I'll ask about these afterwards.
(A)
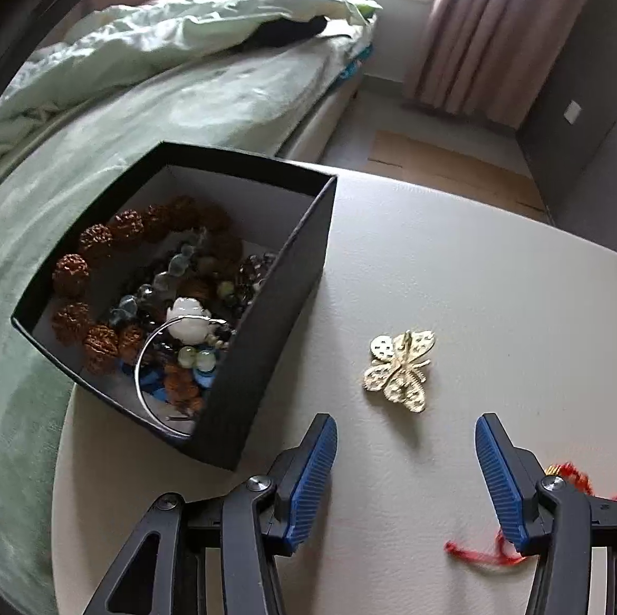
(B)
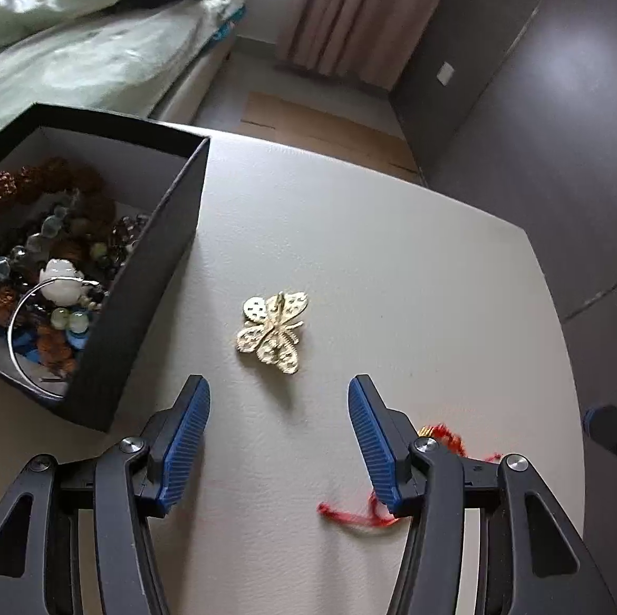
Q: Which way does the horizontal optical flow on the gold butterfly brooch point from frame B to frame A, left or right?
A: Right
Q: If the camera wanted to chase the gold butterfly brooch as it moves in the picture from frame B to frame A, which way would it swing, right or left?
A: Right
